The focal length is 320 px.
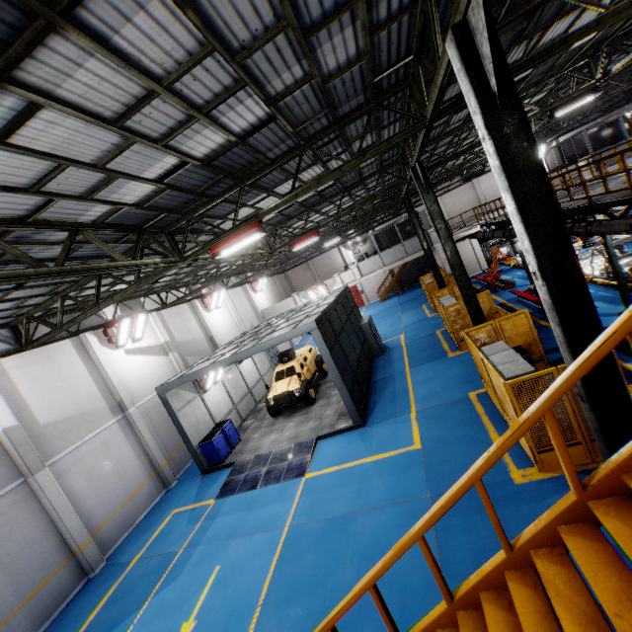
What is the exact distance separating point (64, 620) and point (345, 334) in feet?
43.8

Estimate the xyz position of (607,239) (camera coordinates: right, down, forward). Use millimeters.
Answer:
(9970, -2615, 10797)

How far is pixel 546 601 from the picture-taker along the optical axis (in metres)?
2.74

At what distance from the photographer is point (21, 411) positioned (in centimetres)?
1085

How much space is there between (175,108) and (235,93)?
956mm

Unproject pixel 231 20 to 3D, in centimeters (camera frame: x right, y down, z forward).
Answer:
(-102, -356, 381)

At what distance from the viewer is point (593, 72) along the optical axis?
40.1 feet

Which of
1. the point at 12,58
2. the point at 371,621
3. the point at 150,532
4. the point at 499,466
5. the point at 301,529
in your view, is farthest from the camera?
the point at 150,532

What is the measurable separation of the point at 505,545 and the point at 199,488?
523 inches

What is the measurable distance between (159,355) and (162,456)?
5.19 metres

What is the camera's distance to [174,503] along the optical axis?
1310 centimetres

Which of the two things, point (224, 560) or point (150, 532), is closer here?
point (224, 560)

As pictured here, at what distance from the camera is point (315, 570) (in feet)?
23.5

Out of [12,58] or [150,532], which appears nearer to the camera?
[12,58]

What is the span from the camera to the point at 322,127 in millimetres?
7781

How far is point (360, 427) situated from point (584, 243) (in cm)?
1026

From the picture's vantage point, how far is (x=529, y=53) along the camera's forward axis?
914 centimetres

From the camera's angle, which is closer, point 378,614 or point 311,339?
point 378,614

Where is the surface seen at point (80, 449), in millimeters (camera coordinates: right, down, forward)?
(-8955, 5088, 12016)

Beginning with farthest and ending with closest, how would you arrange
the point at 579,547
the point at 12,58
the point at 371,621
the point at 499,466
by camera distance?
the point at 499,466 > the point at 371,621 > the point at 12,58 > the point at 579,547

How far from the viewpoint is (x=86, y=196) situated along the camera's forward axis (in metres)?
5.93

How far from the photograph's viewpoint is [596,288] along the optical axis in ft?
47.3

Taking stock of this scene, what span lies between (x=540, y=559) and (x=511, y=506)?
14.8 feet
